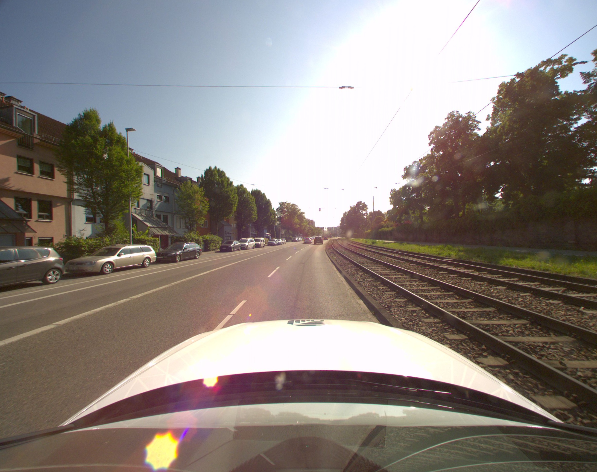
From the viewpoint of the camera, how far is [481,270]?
30.0ft

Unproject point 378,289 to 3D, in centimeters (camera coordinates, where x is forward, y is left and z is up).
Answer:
(626, -214, -153)

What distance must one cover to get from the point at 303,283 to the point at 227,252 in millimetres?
22765

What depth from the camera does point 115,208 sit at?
1800 centimetres

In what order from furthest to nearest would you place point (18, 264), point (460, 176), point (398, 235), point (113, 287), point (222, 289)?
point (398, 235) > point (460, 176) > point (18, 264) > point (113, 287) > point (222, 289)

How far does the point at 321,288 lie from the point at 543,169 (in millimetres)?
23436

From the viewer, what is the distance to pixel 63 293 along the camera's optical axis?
7182 mm

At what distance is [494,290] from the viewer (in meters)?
5.79

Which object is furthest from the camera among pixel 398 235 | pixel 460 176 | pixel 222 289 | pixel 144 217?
pixel 398 235

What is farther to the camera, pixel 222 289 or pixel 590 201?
pixel 590 201

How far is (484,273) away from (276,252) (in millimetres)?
16449

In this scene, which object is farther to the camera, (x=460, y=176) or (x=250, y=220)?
(x=250, y=220)

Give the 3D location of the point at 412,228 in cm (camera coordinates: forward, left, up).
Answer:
(3577, -1763, 103)

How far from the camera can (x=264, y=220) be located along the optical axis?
181ft

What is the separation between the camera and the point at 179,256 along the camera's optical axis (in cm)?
1789

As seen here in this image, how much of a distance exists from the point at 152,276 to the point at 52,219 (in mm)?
14140

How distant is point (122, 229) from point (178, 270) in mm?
10405

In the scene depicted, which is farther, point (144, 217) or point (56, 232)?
point (144, 217)

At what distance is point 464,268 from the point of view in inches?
382

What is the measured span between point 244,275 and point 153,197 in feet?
73.1

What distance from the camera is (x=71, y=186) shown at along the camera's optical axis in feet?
58.3

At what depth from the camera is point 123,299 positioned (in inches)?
224

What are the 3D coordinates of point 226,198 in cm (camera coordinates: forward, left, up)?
(3411, 1165, 545)
